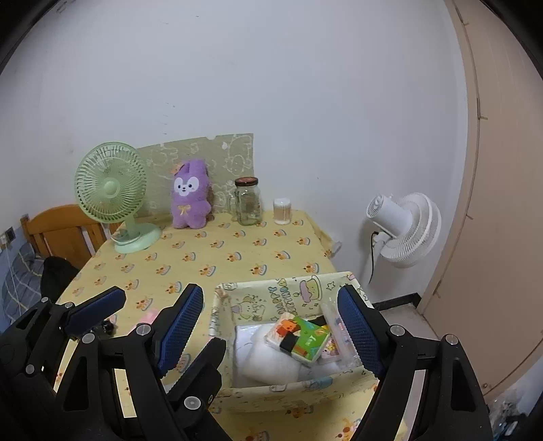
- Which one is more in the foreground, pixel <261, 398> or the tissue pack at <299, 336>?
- pixel <261, 398>
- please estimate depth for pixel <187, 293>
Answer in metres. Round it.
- approx. 0.10 metres
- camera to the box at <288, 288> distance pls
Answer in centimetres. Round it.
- approx. 28 centimetres
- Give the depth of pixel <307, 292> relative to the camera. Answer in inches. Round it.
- approx. 11 inches
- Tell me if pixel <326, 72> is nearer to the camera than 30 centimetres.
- no
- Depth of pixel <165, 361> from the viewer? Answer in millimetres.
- approx. 63 millimetres
